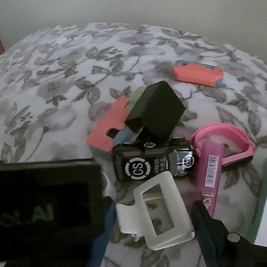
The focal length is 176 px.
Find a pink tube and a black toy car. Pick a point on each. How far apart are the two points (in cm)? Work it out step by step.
Pink tube: at (210, 173), depth ≈ 13.7 cm
Black toy car: at (154, 162), depth ≈ 13.5 cm
Offset across the image ≈ 4.7 cm
Depth offset = 13.7 − 13.5 = 0.2 cm
Distance = √(offset across the image² + depth offset²) = √(4.7² + 0.2²) = 4.7 cm
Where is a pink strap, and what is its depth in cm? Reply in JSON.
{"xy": [228, 142], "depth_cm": 17.6}
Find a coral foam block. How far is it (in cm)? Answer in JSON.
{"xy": [109, 125], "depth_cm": 16.8}
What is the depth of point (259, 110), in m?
0.20
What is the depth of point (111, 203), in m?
0.11
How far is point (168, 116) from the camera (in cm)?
16.4
